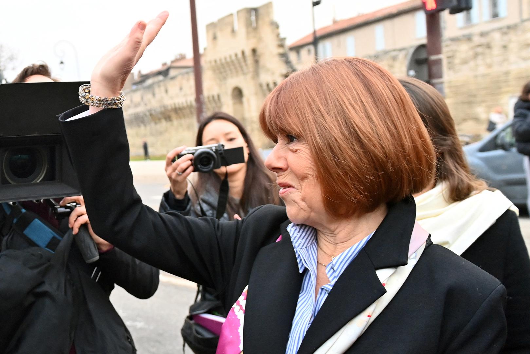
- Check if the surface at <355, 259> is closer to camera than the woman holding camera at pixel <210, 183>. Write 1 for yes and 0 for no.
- 1
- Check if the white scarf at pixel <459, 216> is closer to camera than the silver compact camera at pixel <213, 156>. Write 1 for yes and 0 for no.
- 1
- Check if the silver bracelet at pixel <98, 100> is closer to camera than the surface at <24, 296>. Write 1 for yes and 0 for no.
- 1
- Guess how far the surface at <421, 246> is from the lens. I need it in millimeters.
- Its depth is about 1233 millimeters.
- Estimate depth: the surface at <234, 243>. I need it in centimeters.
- Looks like 137 centimeters.
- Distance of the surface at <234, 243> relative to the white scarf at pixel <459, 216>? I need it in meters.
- They're about 0.46 meters apart.
